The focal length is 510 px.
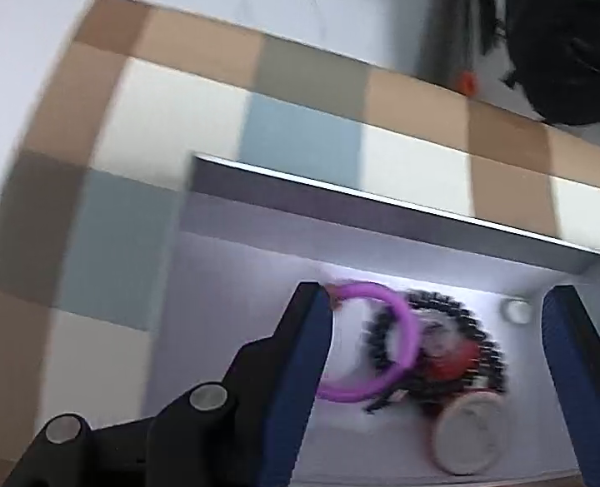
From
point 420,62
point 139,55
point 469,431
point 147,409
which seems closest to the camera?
point 147,409

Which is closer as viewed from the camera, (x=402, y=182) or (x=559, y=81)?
(x=402, y=182)

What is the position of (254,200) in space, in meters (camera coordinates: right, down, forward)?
(-0.016, -0.015, 0.182)

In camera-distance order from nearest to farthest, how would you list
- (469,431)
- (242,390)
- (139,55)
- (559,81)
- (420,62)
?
(242,390) < (469,431) < (139,55) < (559,81) < (420,62)

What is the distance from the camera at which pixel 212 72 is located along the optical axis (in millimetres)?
246

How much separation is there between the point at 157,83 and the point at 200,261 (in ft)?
0.295

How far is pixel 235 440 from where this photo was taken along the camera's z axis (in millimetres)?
78

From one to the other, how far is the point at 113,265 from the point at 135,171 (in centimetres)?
4.3

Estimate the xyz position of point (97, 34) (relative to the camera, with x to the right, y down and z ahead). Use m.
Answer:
(-0.109, -0.099, 0.233)

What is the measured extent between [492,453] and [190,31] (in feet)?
0.826

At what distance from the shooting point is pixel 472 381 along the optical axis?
0.206 m

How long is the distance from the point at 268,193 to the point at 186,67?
10.6cm

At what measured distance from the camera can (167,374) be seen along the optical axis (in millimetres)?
191

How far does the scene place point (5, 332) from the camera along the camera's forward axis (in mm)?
177

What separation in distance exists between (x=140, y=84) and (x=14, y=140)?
51.2 centimetres

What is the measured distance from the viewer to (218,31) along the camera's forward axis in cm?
25.6

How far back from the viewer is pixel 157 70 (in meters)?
0.237

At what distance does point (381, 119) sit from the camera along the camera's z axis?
0.267 metres

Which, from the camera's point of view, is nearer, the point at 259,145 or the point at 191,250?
the point at 191,250

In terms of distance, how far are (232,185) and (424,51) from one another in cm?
82.4

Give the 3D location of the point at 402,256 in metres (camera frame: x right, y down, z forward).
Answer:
(0.042, 0.006, 0.212)

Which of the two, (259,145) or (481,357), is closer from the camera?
(481,357)

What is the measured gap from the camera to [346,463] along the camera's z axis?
195mm
